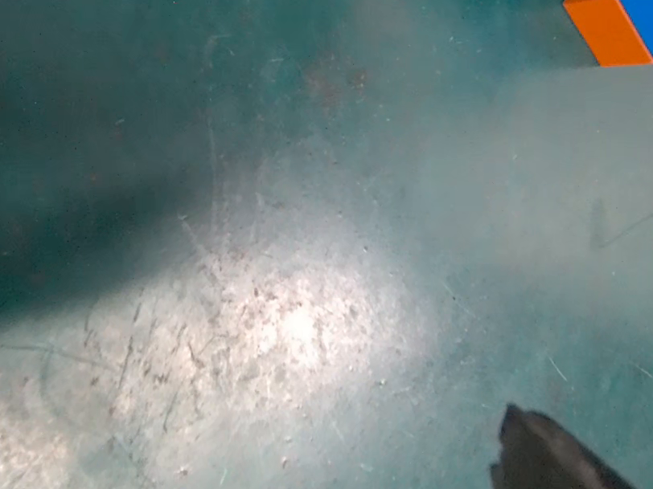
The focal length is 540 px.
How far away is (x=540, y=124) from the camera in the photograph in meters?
0.199

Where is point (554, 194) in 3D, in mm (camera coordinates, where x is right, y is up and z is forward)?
(80, 19, 210)

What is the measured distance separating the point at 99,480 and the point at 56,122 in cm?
8.5

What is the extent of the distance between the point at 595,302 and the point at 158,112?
0.597 ft

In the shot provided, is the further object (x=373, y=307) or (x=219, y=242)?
(x=373, y=307)

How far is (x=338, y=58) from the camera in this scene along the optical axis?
153 millimetres

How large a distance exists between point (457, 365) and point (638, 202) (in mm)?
102

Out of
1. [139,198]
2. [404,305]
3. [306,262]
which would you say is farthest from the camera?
[404,305]

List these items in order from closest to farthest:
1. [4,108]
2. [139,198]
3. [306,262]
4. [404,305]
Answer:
[4,108] < [139,198] < [306,262] < [404,305]

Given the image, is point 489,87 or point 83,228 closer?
point 83,228

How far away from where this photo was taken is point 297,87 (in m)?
0.148

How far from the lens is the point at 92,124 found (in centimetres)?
12.1

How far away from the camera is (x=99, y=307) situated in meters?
0.132

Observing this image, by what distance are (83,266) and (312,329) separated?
0.069 meters

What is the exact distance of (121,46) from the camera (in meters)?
0.121

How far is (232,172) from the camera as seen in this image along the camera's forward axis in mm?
143

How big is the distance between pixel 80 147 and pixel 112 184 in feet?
0.038

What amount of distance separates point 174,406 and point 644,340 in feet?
0.645

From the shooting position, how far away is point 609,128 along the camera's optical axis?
0.717ft

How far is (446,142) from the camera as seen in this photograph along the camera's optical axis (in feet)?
0.589

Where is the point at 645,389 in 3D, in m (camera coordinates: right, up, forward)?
(0.127, -0.052, 0.257)

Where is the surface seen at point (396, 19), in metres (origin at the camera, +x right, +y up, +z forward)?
(0.021, 0.064, 0.161)

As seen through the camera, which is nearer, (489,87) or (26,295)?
(26,295)
